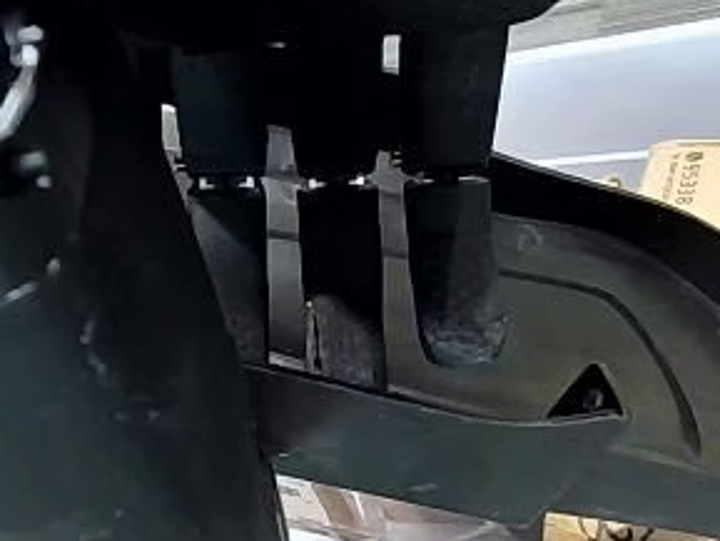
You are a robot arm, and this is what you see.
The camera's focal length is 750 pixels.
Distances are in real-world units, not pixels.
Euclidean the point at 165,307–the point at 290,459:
55mm.
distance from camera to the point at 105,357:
58mm.
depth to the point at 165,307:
63mm.
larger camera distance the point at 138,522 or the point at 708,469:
The point at 708,469.
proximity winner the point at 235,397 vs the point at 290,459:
The point at 235,397.
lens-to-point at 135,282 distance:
59mm.
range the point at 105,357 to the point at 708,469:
127mm.
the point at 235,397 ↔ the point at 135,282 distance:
22mm.
